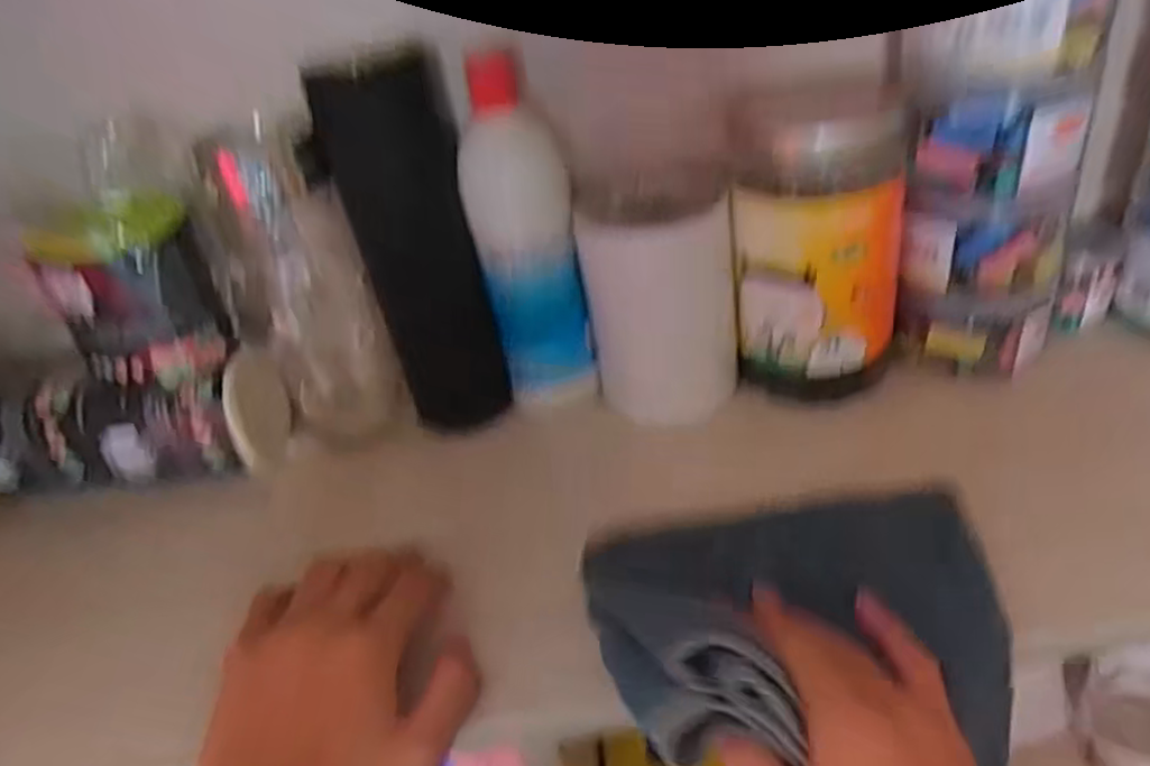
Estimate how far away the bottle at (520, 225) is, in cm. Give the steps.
Edges: (481, 49), (568, 401)
Physical size ~ 21.5 cm
Size in the image = sqrt((568 - 481)**2 + (401 - 49)**2) = 363 px
Focal length ~ 820 px
Depth = focal length * physical size / size in the image = 820 * 21.5 / 363 = 48.6 cm
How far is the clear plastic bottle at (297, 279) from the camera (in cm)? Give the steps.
Edges: (237, 127), (353, 439)
Physical size ~ 20.0 cm
Size in the image = sqrt((353 - 237)**2 + (439 - 127)**2) = 333 px
Depth = focal length * physical size / size in the image = 820 * 20.0 / 333 = 49.2 cm
